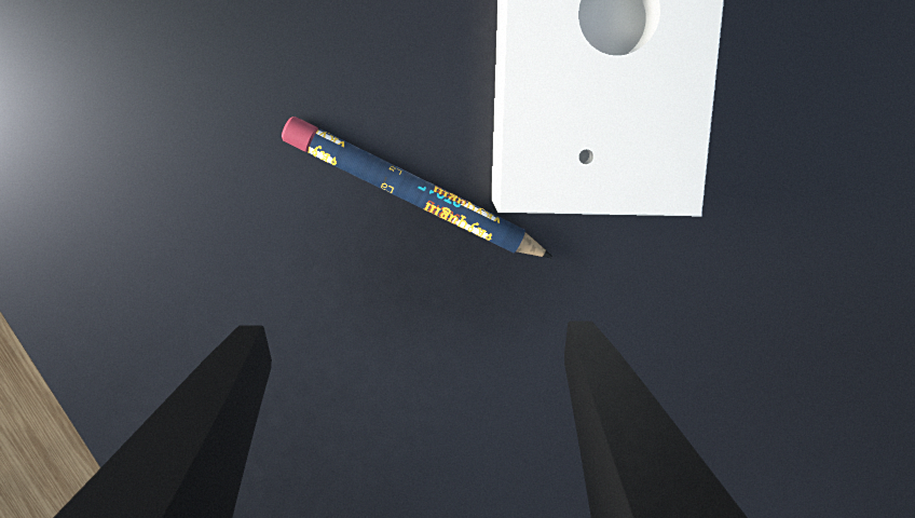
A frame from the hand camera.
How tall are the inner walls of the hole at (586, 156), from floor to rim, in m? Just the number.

0.007

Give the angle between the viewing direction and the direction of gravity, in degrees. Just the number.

12

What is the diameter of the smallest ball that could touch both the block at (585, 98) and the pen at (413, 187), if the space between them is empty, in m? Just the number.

0.005

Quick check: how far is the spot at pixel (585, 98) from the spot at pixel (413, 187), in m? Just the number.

0.071

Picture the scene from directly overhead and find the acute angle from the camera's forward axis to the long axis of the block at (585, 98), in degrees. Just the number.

2

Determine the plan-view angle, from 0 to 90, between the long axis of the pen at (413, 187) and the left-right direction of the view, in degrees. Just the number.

26

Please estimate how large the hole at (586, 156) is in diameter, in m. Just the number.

0.005

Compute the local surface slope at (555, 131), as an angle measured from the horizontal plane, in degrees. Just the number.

0

